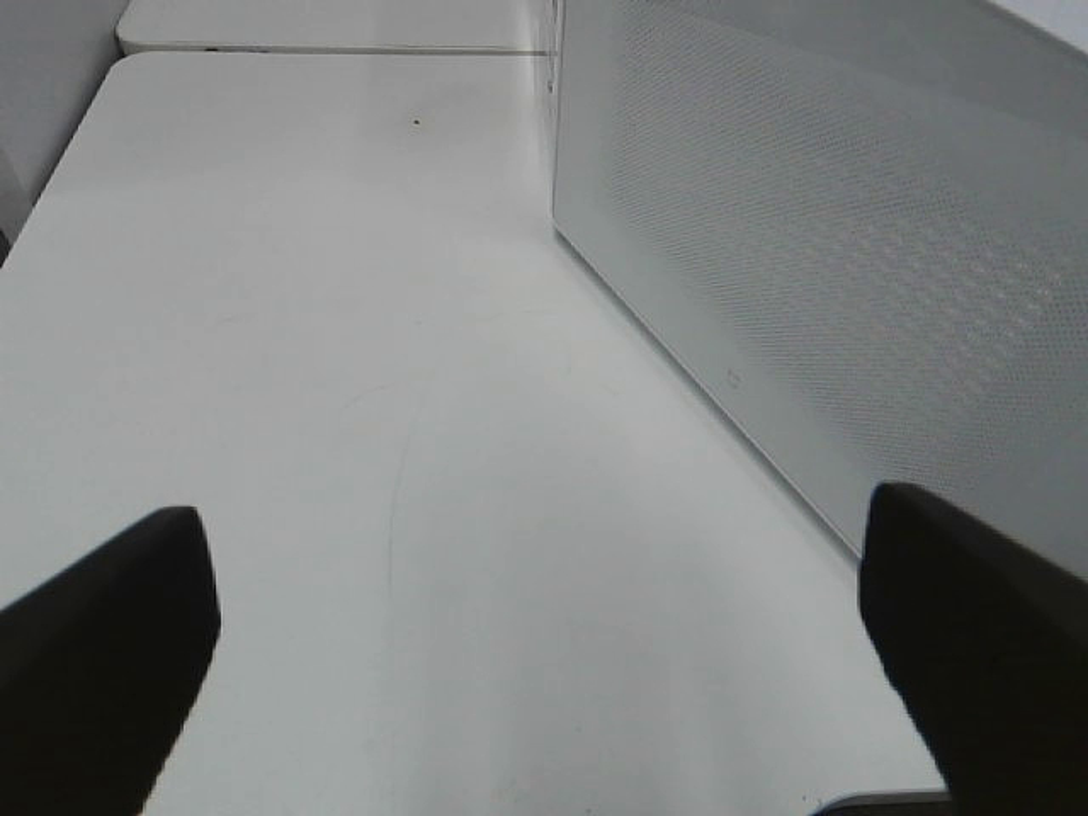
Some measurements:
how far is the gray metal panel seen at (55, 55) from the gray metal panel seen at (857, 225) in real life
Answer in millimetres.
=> 571 millimeters.
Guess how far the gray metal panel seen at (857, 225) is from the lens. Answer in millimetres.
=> 317 millimeters.
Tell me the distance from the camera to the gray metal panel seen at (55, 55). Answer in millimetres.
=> 602 millimeters.
